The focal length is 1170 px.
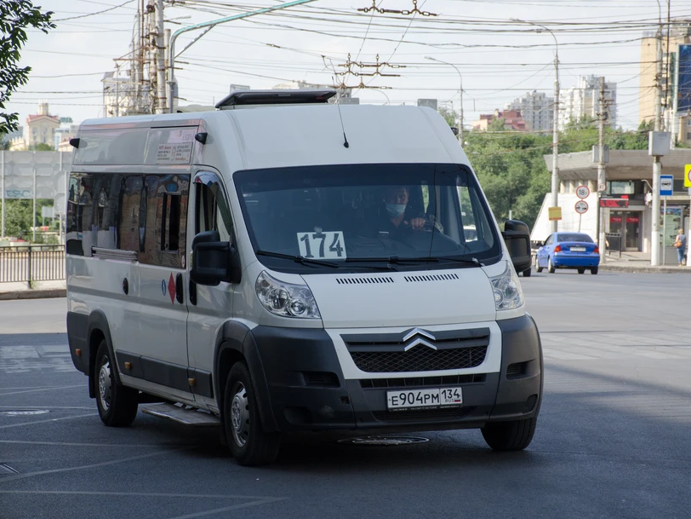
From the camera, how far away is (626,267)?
47193 mm

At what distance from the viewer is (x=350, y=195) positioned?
7770mm

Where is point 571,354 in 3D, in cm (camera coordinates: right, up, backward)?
(284, -120, -1477)

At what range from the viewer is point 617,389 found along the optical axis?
1132 cm

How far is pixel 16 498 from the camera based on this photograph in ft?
21.7

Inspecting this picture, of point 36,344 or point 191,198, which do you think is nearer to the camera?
point 191,198

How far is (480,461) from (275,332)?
5.27 feet

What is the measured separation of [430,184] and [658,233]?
42.2 metres

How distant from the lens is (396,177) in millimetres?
7925

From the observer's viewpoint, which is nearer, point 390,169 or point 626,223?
point 390,169

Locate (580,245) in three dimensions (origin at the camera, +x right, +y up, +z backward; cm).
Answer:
(844, 52, -4208)

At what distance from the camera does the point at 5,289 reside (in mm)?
29731

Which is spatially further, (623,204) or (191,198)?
(623,204)

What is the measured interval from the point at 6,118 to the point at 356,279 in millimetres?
4080

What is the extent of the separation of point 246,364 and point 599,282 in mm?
27013

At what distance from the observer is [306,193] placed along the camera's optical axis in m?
7.73

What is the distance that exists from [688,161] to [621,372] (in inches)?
2392

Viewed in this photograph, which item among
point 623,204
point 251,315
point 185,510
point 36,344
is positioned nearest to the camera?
point 185,510

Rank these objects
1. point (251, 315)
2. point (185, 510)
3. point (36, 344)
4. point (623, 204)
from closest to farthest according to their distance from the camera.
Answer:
point (185, 510) < point (251, 315) < point (36, 344) < point (623, 204)

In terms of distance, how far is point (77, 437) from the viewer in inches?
356

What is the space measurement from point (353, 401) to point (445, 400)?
567 mm

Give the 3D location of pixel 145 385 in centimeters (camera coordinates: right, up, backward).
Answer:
(-154, -97, -910)

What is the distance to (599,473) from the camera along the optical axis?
7003 mm
